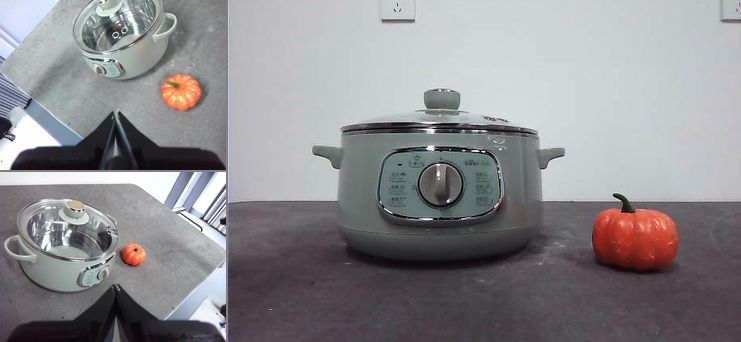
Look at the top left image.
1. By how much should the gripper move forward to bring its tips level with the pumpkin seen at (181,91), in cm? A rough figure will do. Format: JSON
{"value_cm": 20}
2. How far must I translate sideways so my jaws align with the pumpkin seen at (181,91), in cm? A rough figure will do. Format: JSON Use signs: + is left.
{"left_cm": -14}
